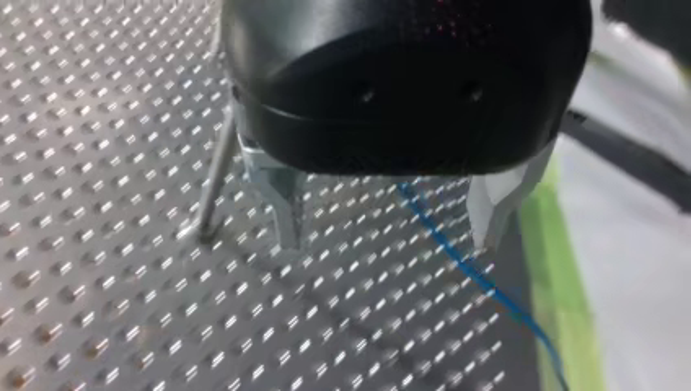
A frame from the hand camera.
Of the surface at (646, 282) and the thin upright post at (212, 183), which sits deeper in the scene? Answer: The surface at (646, 282) is farther.
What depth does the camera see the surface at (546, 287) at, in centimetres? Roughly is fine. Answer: The surface at (546, 287) sits about 36 cm away.
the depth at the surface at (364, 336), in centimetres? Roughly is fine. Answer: The surface at (364, 336) sits about 27 cm away.
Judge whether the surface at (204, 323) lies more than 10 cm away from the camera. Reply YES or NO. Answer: YES
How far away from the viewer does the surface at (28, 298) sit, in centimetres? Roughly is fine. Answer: 22 cm, roughly.
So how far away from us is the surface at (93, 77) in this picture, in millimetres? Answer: Depth: 315 mm.
